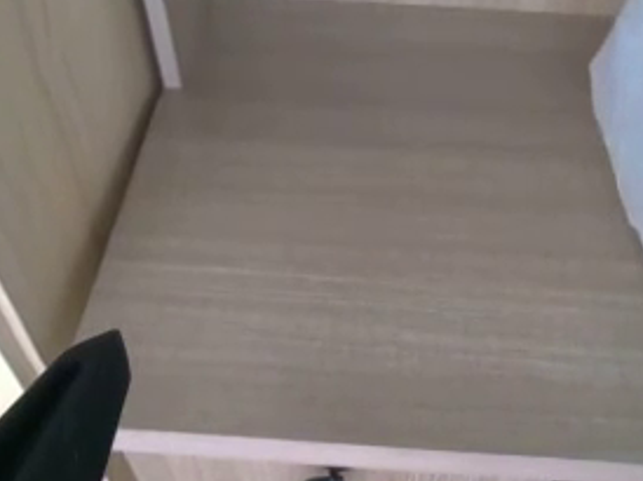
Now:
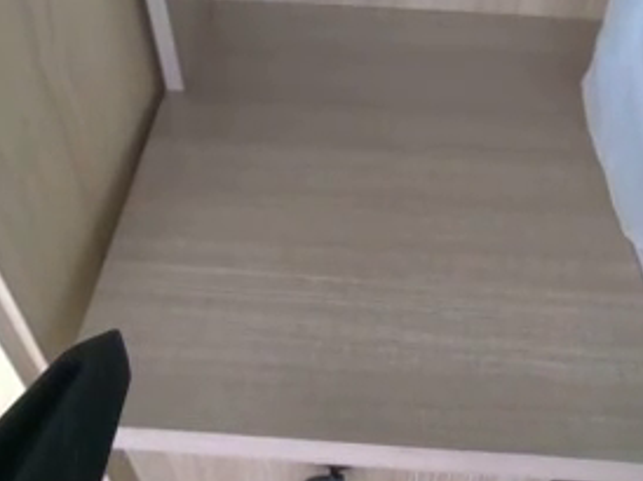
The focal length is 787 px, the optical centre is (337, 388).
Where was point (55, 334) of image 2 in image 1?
[52, 335]
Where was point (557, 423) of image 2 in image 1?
[558, 425]
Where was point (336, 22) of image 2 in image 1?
[336, 18]
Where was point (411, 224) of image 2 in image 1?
[411, 223]
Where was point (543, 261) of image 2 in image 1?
[544, 261]
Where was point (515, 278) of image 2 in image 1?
[515, 277]
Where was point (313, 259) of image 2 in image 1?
[312, 258]
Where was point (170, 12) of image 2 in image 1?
[167, 9]
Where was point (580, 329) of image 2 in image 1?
[582, 329]
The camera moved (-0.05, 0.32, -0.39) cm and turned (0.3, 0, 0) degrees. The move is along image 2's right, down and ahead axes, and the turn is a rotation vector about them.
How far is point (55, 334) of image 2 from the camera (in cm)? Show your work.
Same point in image 1: (52, 335)
Lens distortion: small
Corrected for the turn = (52, 335) rotated by (-0.3, 0, 0) degrees = (52, 339)
Disparity in y = 339 - 334 = 5 px, too small to triangulate
Depth ≈ 50.2 cm
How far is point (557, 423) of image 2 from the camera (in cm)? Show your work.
Same point in image 1: (558, 425)
Lens distortion: small
Corrected for the turn = (558, 425) rotated by (-0.3, 0, 0) degrees = (558, 429)
Disparity in y = 429 - 423 = 6 px, too small to triangulate
Depth ≈ 45.2 cm
